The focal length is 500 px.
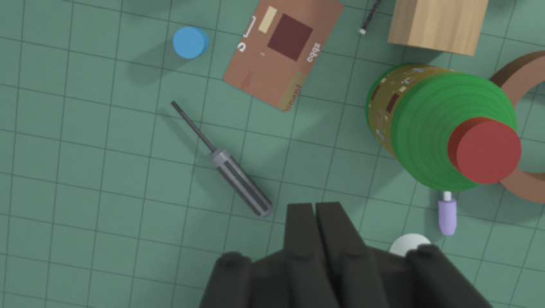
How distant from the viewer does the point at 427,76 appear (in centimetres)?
28.1

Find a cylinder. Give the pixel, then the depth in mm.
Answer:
[190, 41], 328 mm

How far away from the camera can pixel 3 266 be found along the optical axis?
39.6 cm

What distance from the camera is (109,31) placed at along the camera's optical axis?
352mm

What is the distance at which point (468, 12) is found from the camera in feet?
0.969

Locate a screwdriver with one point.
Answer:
[234,173]

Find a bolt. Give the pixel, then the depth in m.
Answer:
(369, 17), 0.345 m

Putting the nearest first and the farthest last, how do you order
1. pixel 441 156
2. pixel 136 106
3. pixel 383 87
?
1. pixel 441 156
2. pixel 383 87
3. pixel 136 106

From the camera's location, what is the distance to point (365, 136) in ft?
1.213

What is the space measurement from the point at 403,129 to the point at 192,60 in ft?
0.543

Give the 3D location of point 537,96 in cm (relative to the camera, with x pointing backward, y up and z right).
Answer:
(-36.2, 4.2, 19.3)

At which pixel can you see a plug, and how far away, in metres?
(447, 214), 0.371 metres

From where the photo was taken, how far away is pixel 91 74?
35.9 cm

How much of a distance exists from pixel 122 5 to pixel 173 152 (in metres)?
0.110

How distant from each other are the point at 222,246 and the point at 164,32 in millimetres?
168

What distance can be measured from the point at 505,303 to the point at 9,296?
15.86 inches

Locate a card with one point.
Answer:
(281,48)

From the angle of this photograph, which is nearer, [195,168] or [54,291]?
[195,168]

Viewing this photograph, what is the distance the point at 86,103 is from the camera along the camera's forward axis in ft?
1.196

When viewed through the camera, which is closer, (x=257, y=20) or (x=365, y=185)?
(x=257, y=20)

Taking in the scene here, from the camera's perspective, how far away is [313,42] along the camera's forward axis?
353 mm

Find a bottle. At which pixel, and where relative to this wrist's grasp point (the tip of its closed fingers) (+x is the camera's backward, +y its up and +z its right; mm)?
(444,125), offset (-100, 38, 73)

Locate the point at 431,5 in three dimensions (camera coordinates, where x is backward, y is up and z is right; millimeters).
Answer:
(-295, 88, 94)
